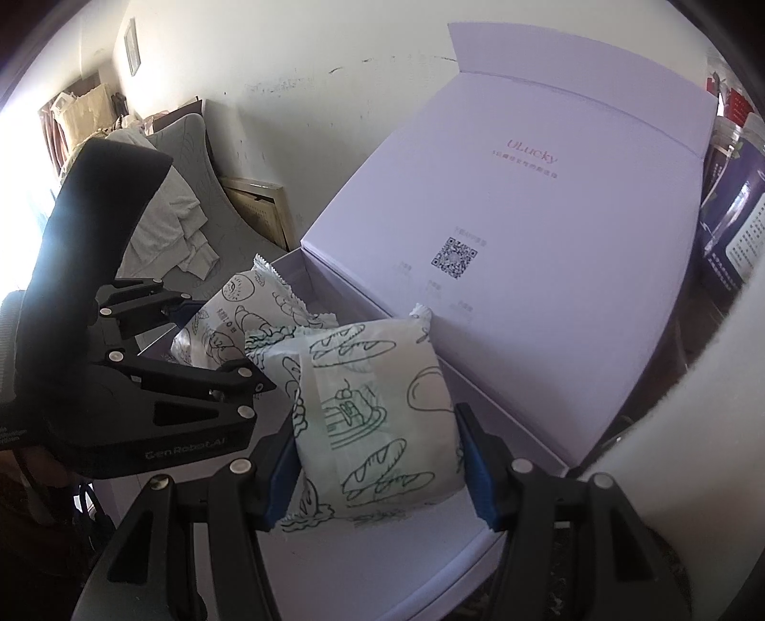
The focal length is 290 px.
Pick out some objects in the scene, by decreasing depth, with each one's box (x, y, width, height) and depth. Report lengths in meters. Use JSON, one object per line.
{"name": "gray chair", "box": [147, 114, 138, 186], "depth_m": 0.701}
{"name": "white garment", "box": [107, 128, 112, 151], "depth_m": 0.549}
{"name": "lavender cardboard box", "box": [300, 23, 416, 446], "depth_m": 0.128}

